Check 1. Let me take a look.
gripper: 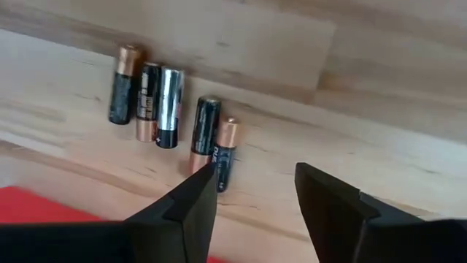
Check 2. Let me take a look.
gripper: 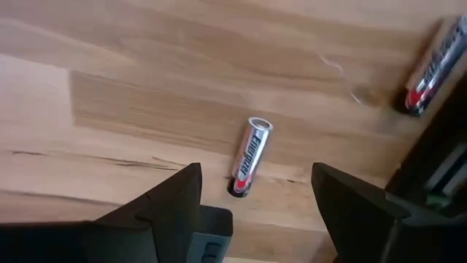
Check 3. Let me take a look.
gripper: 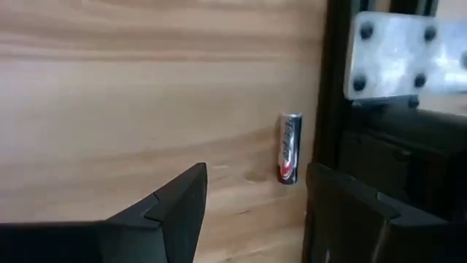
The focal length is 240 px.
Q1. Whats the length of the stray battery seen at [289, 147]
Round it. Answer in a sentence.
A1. It's about 5 centimeters long.

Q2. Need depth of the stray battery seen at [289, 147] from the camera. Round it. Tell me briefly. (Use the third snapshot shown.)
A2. Looks like 17 centimeters.

